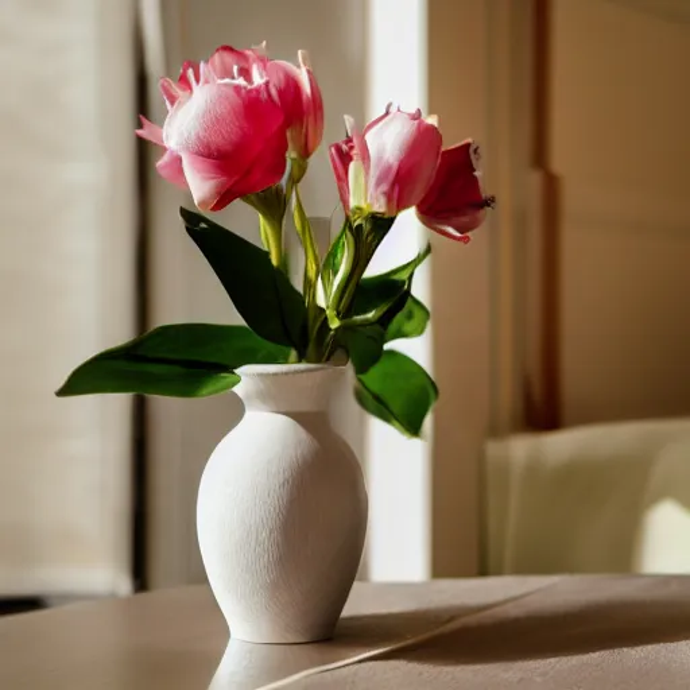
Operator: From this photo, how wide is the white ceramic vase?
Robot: ~8.7 cm
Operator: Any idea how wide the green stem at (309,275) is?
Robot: ~0.7 cm
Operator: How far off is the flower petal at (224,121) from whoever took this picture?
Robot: ~80.8 cm
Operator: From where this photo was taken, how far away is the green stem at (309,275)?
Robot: ~88.2 cm
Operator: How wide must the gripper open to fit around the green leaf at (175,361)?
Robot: ~3.8 cm
